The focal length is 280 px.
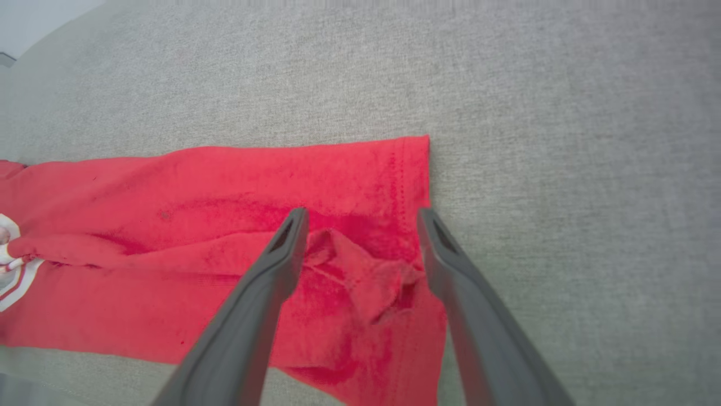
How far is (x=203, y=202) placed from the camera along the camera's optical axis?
16.4 centimetres

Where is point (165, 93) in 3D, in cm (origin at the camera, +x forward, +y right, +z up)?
(22.8, -16.3, 8.9)

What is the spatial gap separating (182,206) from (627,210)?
235 millimetres

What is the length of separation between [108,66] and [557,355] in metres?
0.440

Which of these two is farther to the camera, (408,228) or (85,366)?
(85,366)

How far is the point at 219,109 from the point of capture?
0.658ft

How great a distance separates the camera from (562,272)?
121mm

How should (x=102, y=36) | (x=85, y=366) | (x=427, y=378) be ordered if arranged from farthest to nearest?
1. (x=102, y=36)
2. (x=85, y=366)
3. (x=427, y=378)

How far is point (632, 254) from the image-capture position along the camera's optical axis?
4.54 inches

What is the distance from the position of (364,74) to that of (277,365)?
17.1 cm

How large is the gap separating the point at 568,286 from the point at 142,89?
34.0cm

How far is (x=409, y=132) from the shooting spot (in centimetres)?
15.3

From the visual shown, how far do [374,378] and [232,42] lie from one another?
0.258 metres

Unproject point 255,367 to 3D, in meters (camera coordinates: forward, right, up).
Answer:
(0.062, -0.024, -0.038)

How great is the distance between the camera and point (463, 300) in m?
0.072

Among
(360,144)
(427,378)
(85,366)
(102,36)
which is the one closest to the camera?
(427,378)

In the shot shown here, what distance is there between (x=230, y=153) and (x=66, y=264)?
15.9 cm

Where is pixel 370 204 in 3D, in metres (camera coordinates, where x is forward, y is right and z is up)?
(0.138, 0.006, -0.003)

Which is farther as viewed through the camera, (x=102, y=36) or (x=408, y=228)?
(x=102, y=36)

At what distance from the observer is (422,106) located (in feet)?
0.511

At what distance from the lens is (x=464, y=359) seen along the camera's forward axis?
68 millimetres

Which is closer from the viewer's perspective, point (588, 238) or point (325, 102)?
point (588, 238)

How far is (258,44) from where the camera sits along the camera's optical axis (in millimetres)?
214
